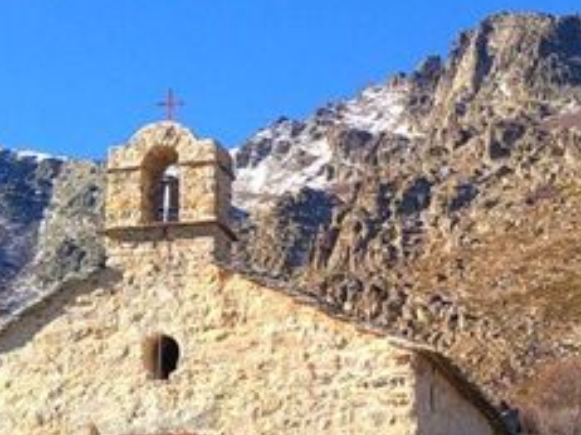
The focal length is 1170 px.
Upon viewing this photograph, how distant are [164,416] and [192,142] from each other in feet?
12.9

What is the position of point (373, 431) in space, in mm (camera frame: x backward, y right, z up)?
(-14348, 1023, -2646)

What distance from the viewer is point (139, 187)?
1713 cm

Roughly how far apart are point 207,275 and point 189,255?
0.41 meters

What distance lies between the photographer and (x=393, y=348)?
14.5 m

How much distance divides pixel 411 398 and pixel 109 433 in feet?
14.2

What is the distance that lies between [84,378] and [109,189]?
2.70 metres

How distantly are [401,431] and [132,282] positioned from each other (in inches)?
182

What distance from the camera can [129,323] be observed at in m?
16.4

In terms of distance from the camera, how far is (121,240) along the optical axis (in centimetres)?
1683

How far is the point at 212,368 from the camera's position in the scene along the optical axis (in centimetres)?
1569

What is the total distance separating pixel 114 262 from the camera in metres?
16.7

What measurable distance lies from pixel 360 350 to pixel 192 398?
2.50 meters

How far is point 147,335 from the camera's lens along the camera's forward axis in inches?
640

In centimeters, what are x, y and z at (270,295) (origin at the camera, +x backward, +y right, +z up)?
(-1561, -26, -104)

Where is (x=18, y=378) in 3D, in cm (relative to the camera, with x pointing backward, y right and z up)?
(-1672, -378, -227)

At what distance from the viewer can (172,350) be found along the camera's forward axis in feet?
53.3

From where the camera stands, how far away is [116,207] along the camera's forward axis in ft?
56.1
